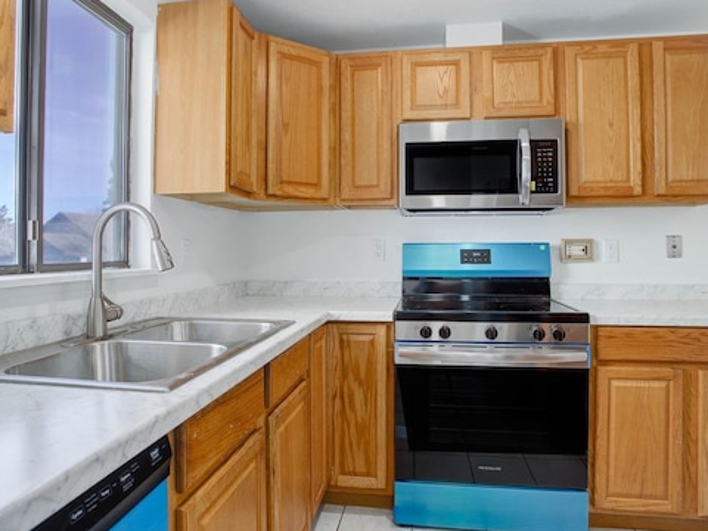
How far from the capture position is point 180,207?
2016mm

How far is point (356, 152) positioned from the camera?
2246 mm

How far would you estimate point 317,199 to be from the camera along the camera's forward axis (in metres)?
2.21

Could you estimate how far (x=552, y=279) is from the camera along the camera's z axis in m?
2.41

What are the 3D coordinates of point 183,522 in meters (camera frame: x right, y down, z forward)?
(-0.33, 0.50, 0.90)

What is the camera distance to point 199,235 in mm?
2181

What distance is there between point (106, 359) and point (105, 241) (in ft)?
1.90

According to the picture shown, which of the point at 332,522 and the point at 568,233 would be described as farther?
the point at 568,233

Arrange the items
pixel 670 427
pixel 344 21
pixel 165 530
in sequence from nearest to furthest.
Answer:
pixel 165 530 < pixel 670 427 < pixel 344 21

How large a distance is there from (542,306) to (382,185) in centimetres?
98

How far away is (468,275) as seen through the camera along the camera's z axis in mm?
2361

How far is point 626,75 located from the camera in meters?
2.06

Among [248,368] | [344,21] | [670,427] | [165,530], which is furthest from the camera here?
[344,21]

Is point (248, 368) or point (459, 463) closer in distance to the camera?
point (248, 368)

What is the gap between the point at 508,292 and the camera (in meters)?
2.33

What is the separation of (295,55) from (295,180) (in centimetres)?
61

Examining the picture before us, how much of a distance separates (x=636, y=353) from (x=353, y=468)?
4.30 ft

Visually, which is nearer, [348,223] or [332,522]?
[332,522]

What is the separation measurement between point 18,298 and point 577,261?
8.00 ft

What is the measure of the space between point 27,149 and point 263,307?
110 cm

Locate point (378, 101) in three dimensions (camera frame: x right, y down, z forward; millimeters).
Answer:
(124, -836, 2220)

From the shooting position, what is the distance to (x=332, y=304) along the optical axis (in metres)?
2.22

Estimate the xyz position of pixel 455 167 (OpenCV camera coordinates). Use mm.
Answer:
(488, -476, 2124)
